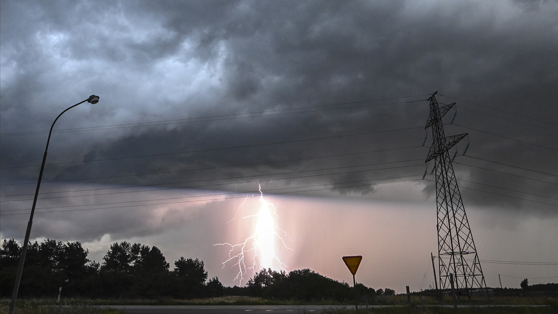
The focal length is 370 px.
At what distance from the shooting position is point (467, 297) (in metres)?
37.0

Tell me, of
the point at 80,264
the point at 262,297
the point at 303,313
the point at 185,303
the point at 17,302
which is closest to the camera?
the point at 303,313

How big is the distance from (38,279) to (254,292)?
129 ft

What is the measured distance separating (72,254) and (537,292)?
284 ft

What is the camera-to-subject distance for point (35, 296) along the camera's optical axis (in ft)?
191

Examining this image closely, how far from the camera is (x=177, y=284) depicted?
202ft

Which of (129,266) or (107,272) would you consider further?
(129,266)

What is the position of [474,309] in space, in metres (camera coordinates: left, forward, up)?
(-11.86, 22.73, -9.25)

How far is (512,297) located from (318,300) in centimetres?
2288

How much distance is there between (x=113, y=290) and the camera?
6400 centimetres

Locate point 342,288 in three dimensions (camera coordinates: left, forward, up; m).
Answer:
(-9.31, 54.84, -19.30)

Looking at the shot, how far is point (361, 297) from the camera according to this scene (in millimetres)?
42594

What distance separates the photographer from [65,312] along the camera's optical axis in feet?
63.7

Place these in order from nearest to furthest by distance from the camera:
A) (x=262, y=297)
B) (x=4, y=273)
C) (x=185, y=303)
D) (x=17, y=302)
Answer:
(x=17, y=302) → (x=185, y=303) → (x=262, y=297) → (x=4, y=273)

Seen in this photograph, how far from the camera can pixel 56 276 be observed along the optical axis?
206ft

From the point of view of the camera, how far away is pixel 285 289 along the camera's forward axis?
58.8 meters

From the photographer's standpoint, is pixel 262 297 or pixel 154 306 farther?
pixel 262 297

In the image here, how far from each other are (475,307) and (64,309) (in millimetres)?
24561

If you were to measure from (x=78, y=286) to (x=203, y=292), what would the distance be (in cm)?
2135

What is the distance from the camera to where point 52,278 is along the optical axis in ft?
203

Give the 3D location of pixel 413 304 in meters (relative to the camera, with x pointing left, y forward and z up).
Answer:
(-8.92, 24.75, -9.76)

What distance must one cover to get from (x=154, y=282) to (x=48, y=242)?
29042 mm
